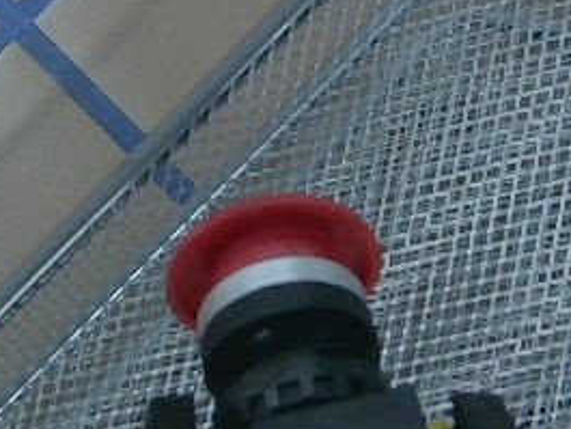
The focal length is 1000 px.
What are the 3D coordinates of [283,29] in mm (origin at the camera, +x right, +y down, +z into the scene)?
(0, -39, 210)

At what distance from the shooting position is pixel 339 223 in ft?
0.583

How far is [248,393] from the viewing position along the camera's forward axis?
0.156 metres

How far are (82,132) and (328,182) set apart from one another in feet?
0.311

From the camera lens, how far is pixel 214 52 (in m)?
0.368

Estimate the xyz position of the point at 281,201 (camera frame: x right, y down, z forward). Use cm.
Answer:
(-0.1, -0.2, 17.6)

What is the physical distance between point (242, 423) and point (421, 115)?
8.49 inches

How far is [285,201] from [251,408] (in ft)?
0.127

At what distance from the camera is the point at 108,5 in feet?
1.217

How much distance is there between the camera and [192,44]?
36.8 centimetres

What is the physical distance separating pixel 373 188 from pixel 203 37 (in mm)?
85

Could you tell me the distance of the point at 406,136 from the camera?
349mm

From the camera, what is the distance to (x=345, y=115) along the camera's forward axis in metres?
0.351

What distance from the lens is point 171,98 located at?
36.9 centimetres

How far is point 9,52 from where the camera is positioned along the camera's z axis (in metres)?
0.374

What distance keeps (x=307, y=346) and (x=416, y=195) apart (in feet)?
0.637

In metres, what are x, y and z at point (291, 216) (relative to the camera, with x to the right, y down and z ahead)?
(0.001, 0.000, 0.176)
